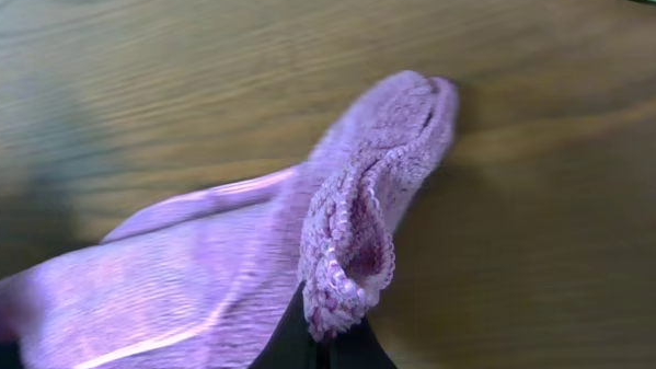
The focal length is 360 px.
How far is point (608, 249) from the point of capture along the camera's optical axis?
140 millimetres

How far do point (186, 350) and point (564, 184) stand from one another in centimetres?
17.5

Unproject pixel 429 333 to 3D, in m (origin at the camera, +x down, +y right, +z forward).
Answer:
(0.061, 0.042, 0.146)

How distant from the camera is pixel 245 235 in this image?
0.159m

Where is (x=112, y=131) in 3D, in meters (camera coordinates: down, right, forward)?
(-0.036, -0.149, 0.240)

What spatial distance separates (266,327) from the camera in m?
0.141

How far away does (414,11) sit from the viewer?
205mm

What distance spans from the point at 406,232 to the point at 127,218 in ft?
0.516

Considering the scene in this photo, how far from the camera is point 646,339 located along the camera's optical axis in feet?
0.418

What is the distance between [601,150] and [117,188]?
259 millimetres

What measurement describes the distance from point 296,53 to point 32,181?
0.207m

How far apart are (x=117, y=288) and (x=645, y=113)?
0.249m

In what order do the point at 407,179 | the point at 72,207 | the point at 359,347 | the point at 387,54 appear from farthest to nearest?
the point at 72,207
the point at 387,54
the point at 407,179
the point at 359,347

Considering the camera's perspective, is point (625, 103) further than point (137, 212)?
No

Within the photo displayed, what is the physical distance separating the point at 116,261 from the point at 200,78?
127 millimetres

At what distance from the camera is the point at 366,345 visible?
0.061 metres

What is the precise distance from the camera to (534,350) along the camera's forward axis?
0.135 m

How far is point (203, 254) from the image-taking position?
6.31 inches

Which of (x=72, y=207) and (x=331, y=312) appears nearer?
(x=331, y=312)

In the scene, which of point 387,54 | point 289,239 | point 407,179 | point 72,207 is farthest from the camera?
point 72,207

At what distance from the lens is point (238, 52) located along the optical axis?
0.234 m

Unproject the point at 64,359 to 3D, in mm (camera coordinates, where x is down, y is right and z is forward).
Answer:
(81, -122, 162)

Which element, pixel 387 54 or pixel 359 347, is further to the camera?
pixel 387 54
